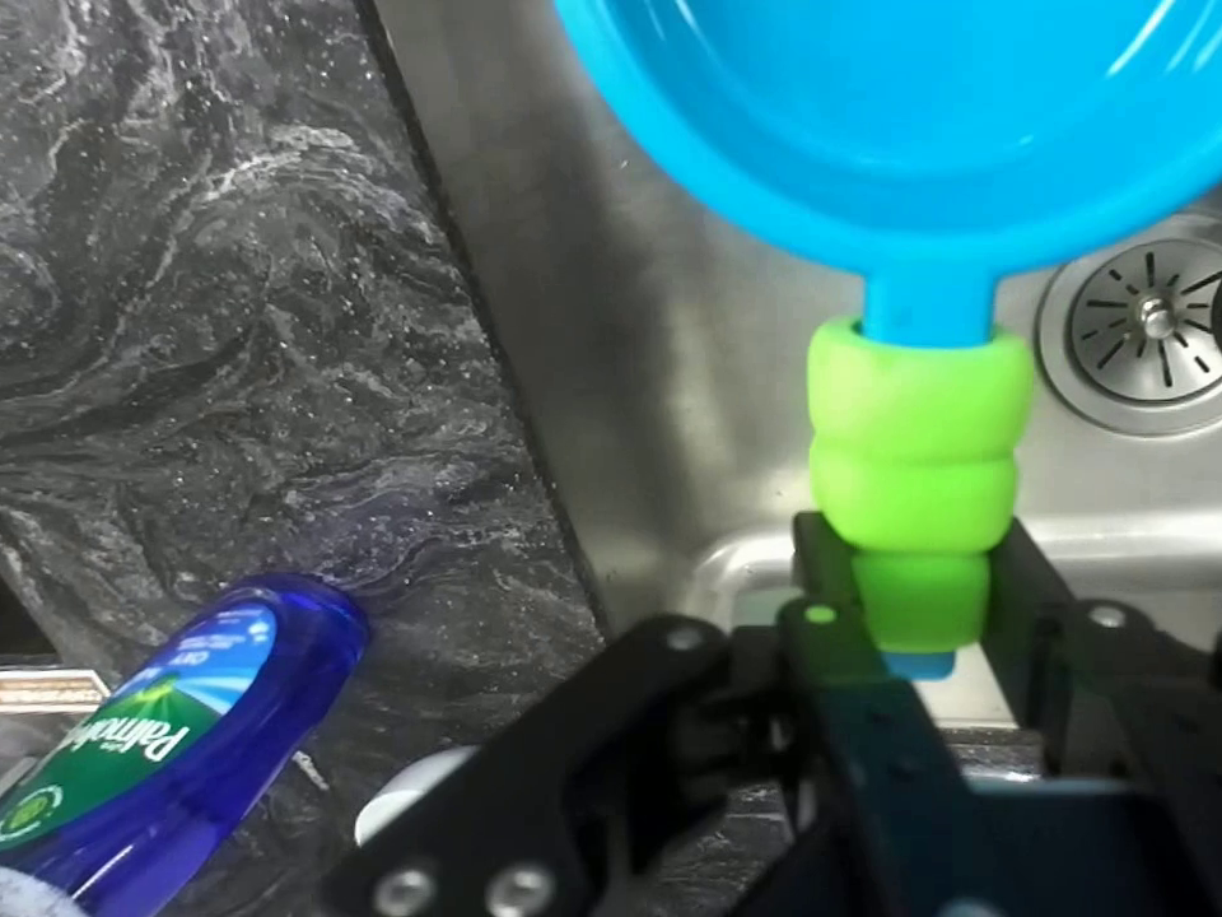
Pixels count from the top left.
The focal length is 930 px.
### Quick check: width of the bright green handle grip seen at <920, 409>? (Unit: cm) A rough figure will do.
Around 3 centimetres

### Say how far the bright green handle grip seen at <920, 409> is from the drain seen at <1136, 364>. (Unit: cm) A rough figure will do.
Around 37 centimetres

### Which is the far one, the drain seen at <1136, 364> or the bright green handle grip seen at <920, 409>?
The drain

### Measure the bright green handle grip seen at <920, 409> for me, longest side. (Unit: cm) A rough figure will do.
Around 5 centimetres

